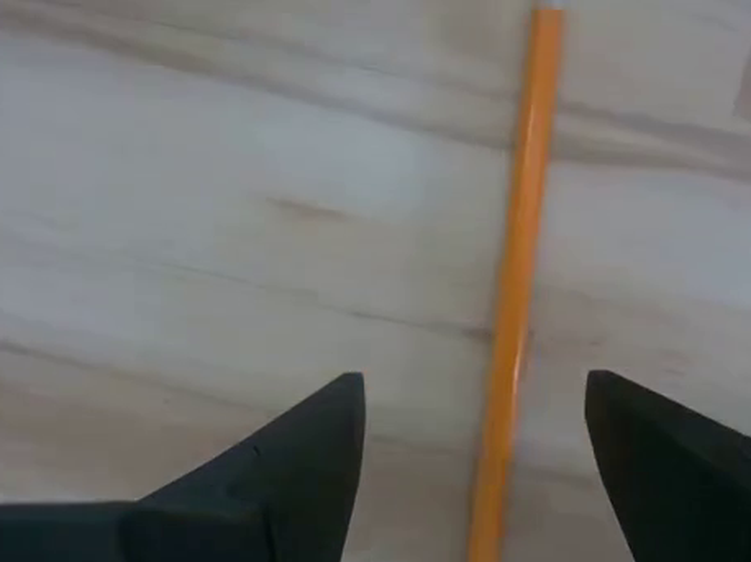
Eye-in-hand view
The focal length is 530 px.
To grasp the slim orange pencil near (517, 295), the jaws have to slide right.
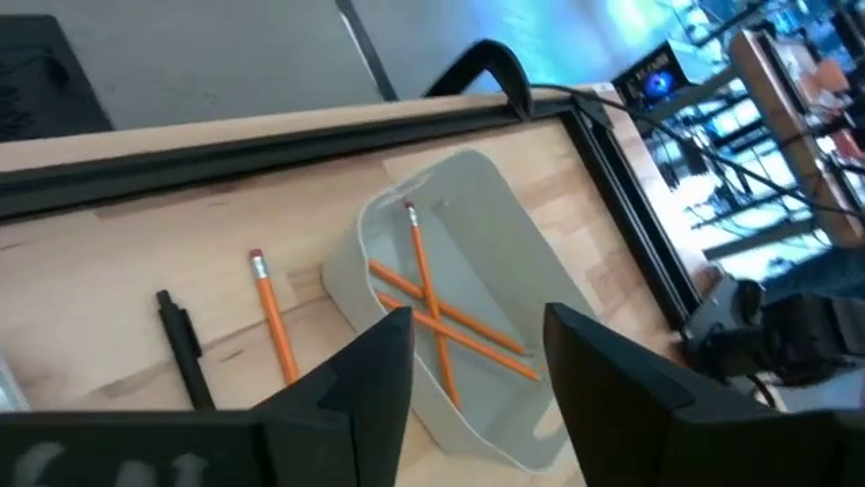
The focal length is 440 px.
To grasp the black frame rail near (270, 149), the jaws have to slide left.
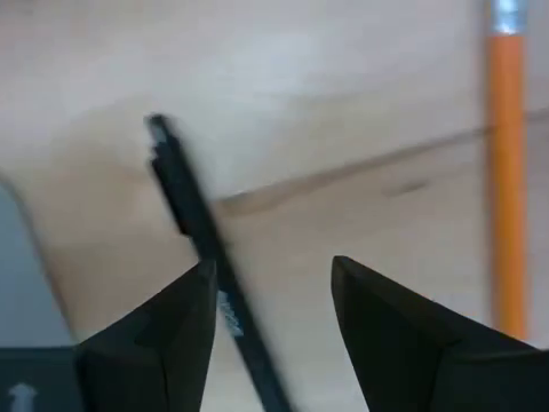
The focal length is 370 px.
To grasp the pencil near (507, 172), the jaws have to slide right.
